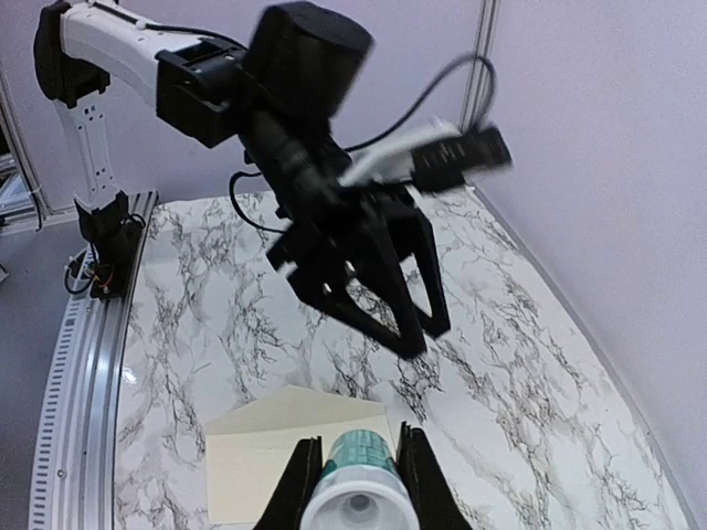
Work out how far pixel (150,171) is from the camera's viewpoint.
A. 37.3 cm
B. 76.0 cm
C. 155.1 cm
B.
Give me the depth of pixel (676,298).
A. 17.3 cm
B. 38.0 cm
B.
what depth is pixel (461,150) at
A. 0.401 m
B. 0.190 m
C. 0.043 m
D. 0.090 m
B.
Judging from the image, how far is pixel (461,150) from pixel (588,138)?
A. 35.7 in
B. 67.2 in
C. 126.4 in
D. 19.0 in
D.
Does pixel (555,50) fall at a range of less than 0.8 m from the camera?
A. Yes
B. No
A.
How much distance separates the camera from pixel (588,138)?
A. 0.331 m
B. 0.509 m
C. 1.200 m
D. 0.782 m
B.
